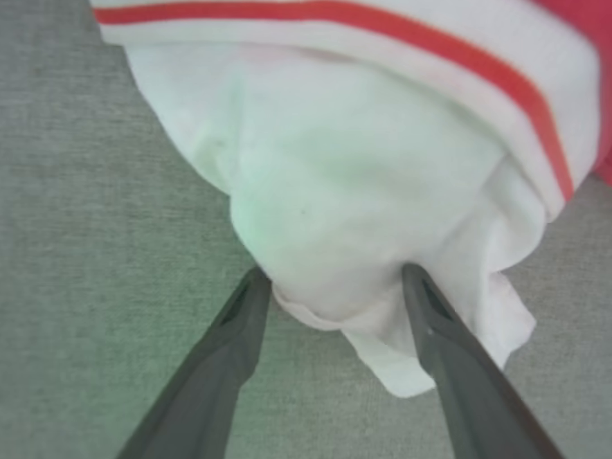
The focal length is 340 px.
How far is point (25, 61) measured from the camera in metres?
0.11

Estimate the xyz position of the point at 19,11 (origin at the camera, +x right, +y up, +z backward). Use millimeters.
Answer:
(-87, 66, -105)

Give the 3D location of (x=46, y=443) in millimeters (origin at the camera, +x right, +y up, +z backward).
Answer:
(-95, -79, -132)

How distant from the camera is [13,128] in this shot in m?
0.11

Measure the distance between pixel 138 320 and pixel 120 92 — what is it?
7.3 cm

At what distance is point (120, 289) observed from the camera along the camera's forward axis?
4.65 inches

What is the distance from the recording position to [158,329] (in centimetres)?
12.1

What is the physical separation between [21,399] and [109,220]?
0.07m

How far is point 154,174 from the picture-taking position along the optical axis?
0.11 m

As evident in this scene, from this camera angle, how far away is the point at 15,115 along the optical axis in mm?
109

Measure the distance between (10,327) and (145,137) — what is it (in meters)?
0.08

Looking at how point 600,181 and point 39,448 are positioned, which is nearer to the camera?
point 600,181

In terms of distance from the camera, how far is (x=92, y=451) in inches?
5.23

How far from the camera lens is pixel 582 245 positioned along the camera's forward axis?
0.378 feet

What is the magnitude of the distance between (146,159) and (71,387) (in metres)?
0.09

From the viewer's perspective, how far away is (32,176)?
0.368 ft

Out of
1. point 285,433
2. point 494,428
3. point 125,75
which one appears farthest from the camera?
point 285,433

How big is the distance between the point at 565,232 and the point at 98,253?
0.526 feet

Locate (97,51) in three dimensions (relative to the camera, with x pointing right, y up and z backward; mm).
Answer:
(-63, 54, -106)

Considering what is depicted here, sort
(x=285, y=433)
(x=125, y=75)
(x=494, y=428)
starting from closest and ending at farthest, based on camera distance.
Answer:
(x=494, y=428) → (x=125, y=75) → (x=285, y=433)

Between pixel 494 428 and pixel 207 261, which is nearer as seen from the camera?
pixel 494 428

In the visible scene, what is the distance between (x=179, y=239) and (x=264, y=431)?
0.256 ft
